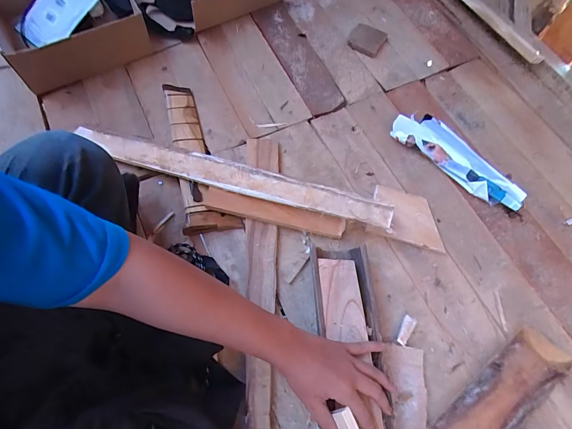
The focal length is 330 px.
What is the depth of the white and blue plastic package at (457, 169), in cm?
63.7
